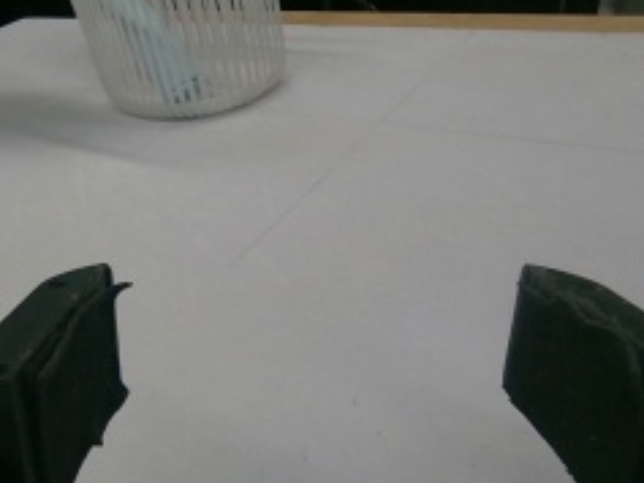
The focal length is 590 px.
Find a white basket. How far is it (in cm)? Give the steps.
Position in the image: (180, 20)
Edge pixels: (88, 40), (281, 40)
Apparent size = 281 − 88 = 193 px
Actual size ≈ 11.6 cm
Distance = focal length × actual size / apparent size = 590 × 11.6 / 193 = 35.5 cm
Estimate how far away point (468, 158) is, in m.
0.27
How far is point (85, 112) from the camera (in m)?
0.40
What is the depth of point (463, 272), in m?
0.21
